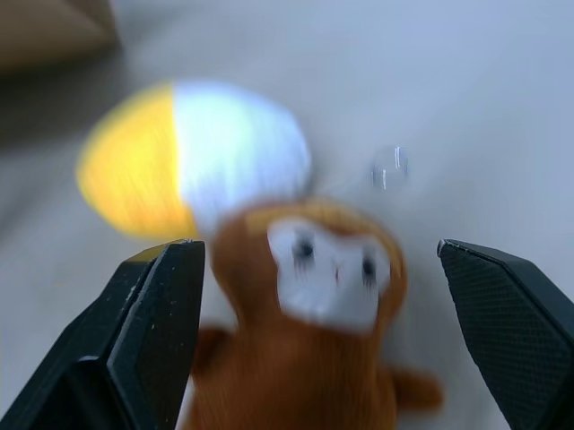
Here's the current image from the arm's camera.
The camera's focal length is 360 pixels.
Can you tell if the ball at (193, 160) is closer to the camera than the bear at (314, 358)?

No.

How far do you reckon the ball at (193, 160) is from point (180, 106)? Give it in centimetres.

Roughly 2.9 centimetres.

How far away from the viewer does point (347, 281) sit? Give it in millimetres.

Roughly 114 millimetres.

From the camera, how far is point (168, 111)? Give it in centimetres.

Roughly 14.6 centimetres.

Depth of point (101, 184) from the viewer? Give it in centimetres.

Roughly 14.3 centimetres.

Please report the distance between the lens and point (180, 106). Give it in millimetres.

Roughly 148 millimetres.

